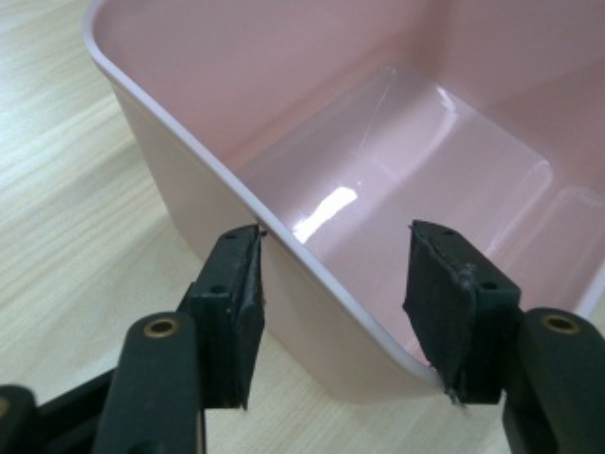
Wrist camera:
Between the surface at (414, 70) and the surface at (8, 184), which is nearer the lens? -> the surface at (8, 184)
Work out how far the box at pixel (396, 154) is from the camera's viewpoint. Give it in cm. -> around 26.2 centimeters
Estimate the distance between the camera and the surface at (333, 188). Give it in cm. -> around 24.6 centimeters
